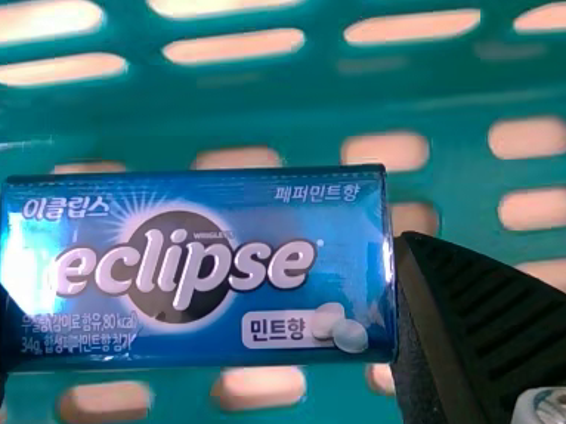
Q1. Tell me the distance from the camera to the surface at (x=90, y=291). Reply in plain English.
A1. About 0.102 meters.

Q2. what is distance of the blue box at (x=197, y=271) to the camera
Reply in plain English.
A2. Roughly 0.104 meters from the viewpoint.

Q3. Length of the straight line joining the surface at (x=246, y=144) and the blue box at (x=197, y=271)? Reply in plain English.
A3. Looks like 0.049 meters.

Q4. Calculate the distance from the surface at (x=481, y=42) to the surface at (x=322, y=5). Reply in plain English.
A4. About 0.041 meters, straight-line.

